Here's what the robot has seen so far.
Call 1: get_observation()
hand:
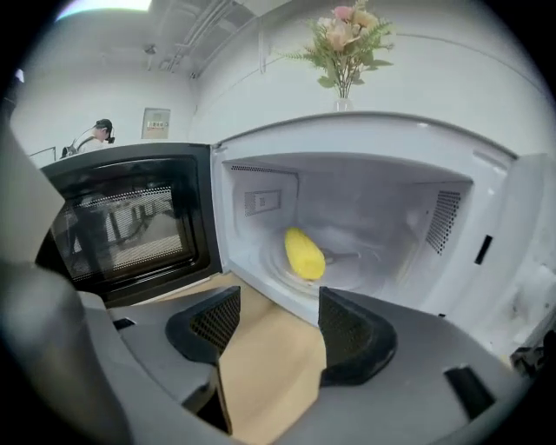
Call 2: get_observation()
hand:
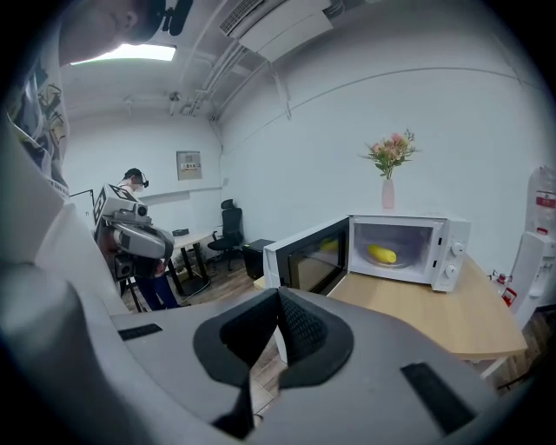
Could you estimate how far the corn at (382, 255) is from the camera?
42.9 cm.
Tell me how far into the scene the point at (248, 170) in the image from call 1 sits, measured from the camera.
23.3 cm.
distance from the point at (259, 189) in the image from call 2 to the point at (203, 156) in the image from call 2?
148.8 cm.
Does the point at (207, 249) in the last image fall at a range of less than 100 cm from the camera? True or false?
False.
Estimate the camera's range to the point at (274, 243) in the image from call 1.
29.6 cm.
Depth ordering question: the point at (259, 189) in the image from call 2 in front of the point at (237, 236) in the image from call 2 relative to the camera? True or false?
True.
